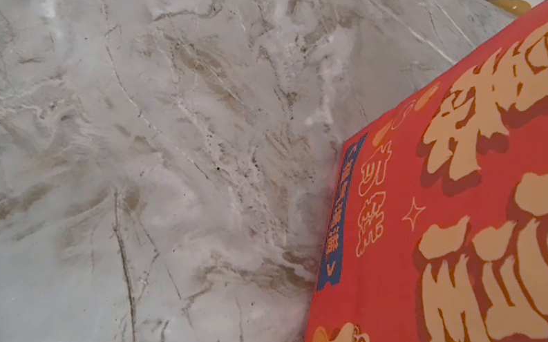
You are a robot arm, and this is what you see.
| viewer distance to pixel [112, 154] | 10.0 inches |
| viewer distance to pixel [544, 256] | 6.2 inches |
| viewer distance to pixel [456, 178] | 8.0 inches |
| viewer distance to pixel [367, 276] | 9.3 inches |
